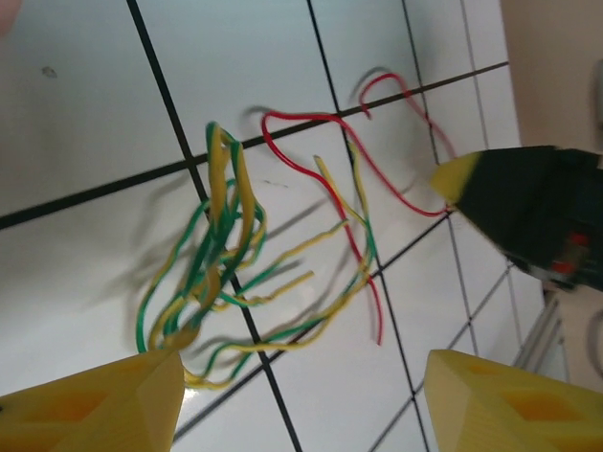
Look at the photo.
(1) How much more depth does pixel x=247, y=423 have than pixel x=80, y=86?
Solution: 0.044 metres
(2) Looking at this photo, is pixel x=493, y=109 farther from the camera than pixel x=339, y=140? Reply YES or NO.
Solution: YES
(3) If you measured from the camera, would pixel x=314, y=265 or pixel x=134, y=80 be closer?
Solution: pixel x=134, y=80
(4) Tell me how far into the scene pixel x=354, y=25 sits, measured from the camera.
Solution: 0.230 metres
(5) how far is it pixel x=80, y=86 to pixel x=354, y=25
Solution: 0.166 metres
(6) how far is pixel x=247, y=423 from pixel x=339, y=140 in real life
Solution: 0.156 metres
